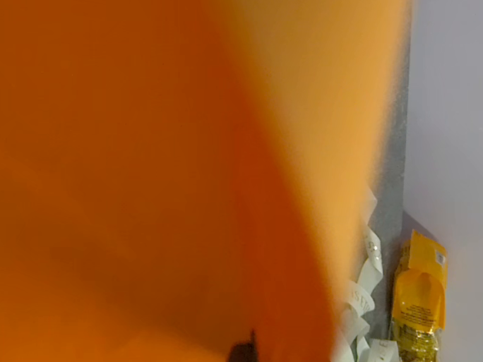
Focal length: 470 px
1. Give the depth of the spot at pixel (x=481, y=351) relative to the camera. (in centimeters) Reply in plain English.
Around 70.9 cm.
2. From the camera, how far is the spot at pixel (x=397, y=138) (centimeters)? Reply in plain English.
It's 62.8 cm away.
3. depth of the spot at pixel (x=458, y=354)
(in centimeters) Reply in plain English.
Close to 72.8 cm.
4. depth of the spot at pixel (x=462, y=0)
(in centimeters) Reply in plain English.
I'd say 65.2 cm.
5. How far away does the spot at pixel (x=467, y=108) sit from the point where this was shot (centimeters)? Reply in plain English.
Estimated at 67.2 cm.
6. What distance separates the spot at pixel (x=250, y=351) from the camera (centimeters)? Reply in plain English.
9.4 cm, roughly.
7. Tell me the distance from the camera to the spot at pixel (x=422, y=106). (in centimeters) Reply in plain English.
Around 70.7 cm.
